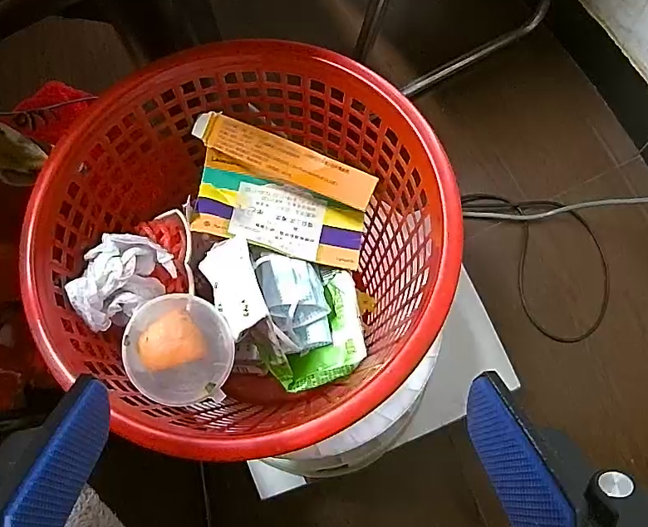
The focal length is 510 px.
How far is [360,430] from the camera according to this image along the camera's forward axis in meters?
0.354

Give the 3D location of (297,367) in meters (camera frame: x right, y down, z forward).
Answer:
(-0.015, 0.060, 0.292)

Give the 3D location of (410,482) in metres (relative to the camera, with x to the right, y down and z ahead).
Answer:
(0.138, 0.341, 0.739)

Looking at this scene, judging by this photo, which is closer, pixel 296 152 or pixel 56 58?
pixel 296 152

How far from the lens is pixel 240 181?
0.981 ft

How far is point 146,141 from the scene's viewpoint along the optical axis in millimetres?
276

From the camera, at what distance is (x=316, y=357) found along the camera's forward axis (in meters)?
0.292

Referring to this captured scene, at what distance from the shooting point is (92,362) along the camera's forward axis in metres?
0.219

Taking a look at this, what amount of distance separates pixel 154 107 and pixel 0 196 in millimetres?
219

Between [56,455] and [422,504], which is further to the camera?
[422,504]

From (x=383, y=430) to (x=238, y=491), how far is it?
19.00 inches

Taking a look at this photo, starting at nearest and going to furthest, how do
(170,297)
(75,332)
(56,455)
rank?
(56,455) → (75,332) → (170,297)

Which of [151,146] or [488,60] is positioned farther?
[488,60]

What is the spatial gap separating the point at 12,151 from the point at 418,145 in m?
0.391

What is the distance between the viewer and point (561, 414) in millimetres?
736

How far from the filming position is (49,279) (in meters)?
0.221

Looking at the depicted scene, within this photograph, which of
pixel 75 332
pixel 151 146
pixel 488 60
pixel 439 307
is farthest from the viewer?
pixel 488 60

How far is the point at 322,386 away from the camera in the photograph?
0.951 feet

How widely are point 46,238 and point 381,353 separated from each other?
0.571 feet

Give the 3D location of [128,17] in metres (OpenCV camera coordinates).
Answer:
(-0.118, -0.149, 0.269)

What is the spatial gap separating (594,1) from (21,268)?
1.000 meters

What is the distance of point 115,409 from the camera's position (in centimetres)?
19.5

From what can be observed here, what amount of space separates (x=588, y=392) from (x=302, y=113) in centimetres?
71.1
